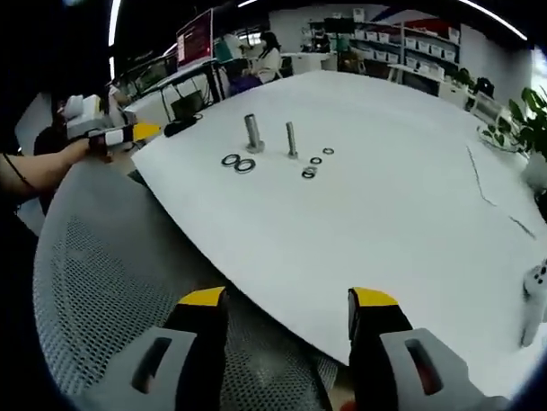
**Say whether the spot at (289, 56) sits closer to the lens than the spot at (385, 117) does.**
Nope

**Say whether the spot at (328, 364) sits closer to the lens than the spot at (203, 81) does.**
Yep

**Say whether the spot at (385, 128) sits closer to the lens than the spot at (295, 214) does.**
Nope

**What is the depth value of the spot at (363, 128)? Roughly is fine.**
Roughly 35 centimetres

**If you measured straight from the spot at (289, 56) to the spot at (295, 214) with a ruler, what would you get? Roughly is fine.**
Roughly 376 centimetres

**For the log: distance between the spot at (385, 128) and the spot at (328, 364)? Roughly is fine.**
Roughly 44 centimetres

